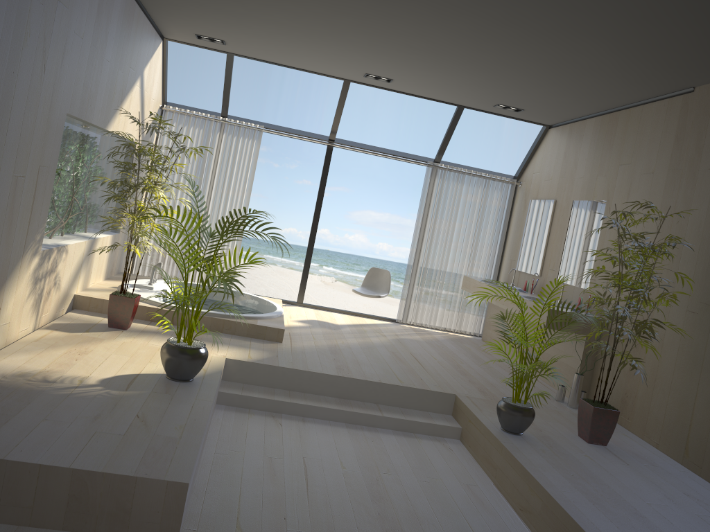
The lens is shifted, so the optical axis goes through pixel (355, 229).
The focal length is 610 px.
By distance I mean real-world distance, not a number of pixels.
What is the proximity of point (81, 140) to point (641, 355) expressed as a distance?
186 inches

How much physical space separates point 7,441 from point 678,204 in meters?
4.67

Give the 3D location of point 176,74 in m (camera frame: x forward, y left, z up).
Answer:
(16.40, 4.77, 4.14)

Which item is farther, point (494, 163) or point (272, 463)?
point (494, 163)

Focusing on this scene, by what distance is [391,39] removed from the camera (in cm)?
515

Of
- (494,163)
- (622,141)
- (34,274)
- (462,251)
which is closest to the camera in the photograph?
(34,274)

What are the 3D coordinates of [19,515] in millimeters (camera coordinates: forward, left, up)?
(2502, 1370, -1166)

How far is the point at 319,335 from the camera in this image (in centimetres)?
614

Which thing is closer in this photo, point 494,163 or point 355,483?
point 355,483

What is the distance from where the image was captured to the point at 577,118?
6.66m

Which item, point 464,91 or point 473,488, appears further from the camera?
point 464,91

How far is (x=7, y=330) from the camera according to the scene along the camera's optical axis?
155 inches

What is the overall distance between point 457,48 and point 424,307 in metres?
3.71

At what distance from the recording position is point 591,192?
610cm

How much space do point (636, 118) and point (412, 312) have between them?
3530 millimetres

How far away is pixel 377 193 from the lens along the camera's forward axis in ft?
59.1

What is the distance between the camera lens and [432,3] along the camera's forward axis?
4.15 metres

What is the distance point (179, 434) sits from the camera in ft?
10.1

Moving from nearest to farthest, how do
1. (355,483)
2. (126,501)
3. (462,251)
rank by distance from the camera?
1. (126,501)
2. (355,483)
3. (462,251)

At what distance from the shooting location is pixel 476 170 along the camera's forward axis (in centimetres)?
793

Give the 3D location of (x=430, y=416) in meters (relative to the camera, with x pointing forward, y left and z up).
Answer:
(4.76, -0.58, -1.45)

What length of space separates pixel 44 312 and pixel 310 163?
535 inches

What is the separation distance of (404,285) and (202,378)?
4.09m
